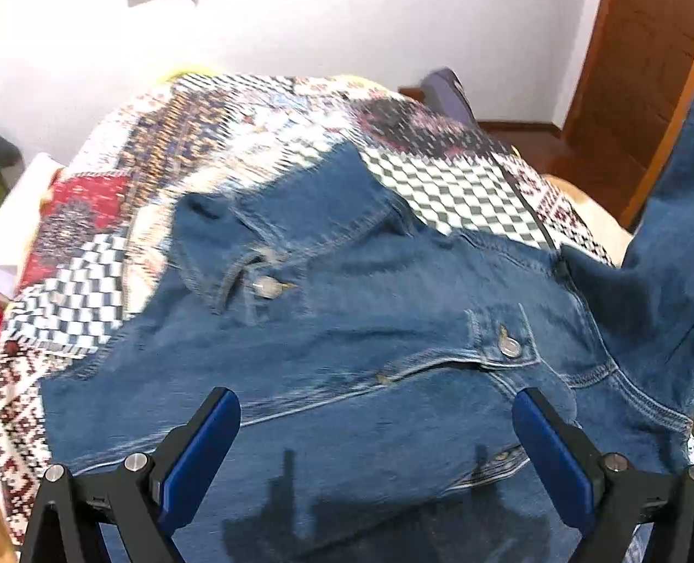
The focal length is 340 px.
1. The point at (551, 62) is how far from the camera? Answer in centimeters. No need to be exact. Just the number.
141
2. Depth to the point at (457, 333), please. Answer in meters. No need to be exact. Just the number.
0.22
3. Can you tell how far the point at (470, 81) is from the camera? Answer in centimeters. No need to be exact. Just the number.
145
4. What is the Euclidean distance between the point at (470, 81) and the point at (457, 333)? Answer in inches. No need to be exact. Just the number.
68
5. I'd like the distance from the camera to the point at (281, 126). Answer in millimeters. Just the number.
493
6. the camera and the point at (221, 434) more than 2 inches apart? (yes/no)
yes
